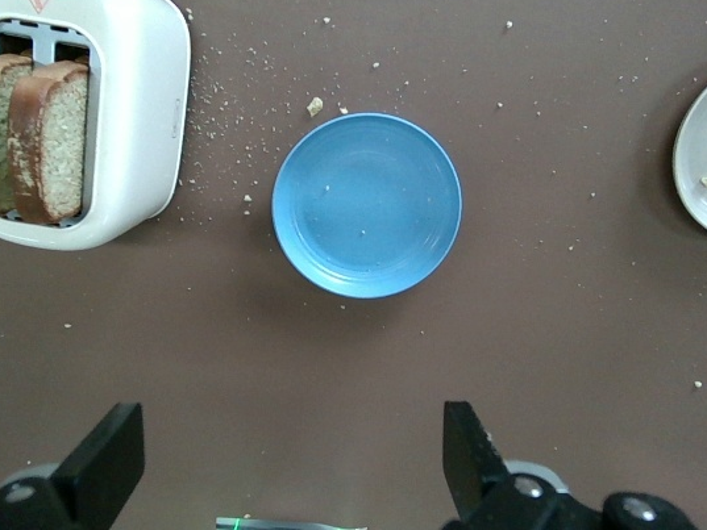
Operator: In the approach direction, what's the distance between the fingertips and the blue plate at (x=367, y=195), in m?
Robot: Around 0.389 meters
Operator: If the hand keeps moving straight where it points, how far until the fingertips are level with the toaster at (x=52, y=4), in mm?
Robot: Around 209 millimeters
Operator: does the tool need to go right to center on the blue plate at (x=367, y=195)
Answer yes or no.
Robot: Yes
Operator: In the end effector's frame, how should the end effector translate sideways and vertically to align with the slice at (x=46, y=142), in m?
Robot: Left: 0.167 meters, then up: 0.097 meters
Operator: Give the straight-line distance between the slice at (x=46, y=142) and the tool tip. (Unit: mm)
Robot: Around 254 millimeters
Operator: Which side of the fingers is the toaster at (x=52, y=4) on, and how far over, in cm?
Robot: Left: 18.3 centimeters
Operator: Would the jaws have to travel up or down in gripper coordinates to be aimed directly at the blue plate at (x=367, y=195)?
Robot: Up
